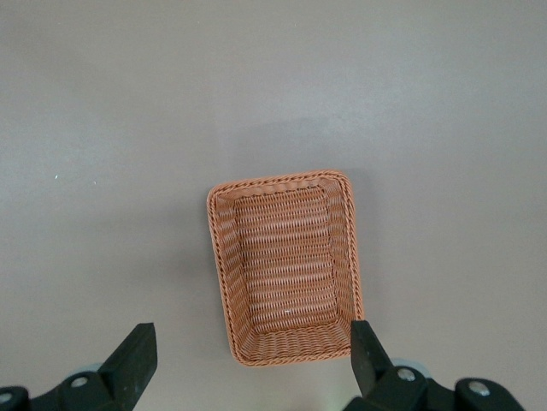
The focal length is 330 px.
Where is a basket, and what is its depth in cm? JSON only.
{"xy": [284, 229], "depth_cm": 62.1}
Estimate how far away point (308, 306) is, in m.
0.65
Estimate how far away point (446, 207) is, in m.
0.60
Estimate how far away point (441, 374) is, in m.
0.66
